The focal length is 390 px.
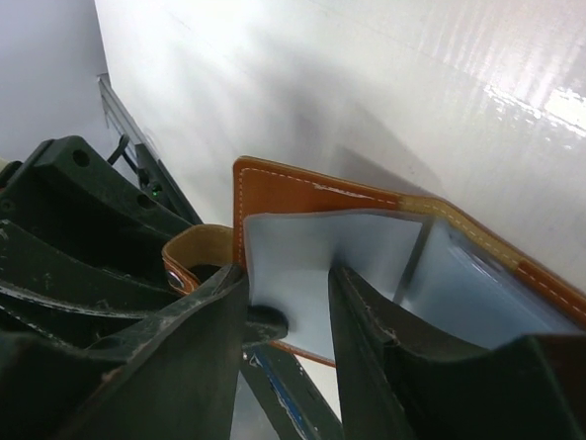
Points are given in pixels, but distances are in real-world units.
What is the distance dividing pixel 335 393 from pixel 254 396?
179mm

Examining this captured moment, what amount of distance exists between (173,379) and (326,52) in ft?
0.417

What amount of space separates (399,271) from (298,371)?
0.170m

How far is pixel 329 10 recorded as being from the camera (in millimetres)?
139

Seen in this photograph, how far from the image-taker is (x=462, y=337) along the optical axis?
0.421 ft

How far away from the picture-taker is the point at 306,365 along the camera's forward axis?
0.856ft

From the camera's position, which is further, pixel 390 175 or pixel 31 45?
pixel 31 45

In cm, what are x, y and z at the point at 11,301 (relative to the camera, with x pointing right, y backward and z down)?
(-9.7, -13.2, 2.8)

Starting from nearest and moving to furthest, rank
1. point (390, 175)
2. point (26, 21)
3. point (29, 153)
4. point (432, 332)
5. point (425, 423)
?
1. point (425, 423)
2. point (432, 332)
3. point (390, 175)
4. point (26, 21)
5. point (29, 153)

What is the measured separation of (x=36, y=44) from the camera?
20.53 inches

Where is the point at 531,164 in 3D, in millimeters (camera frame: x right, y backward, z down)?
(60, -96, -14)

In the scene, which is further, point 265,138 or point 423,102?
point 265,138

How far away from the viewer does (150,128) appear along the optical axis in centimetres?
41.5

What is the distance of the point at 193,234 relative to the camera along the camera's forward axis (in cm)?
16.5

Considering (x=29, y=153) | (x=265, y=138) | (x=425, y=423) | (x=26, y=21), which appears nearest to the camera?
(x=425, y=423)

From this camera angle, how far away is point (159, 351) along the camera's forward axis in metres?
0.064

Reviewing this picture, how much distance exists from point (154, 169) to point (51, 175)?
0.923 feet

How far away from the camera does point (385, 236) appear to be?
12.9cm

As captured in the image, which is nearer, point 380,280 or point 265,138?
point 380,280

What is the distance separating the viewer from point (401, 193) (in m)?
0.137

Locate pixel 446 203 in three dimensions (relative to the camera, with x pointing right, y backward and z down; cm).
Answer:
(4.8, -12.0, -0.5)

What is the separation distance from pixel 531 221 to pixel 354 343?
0.057 m
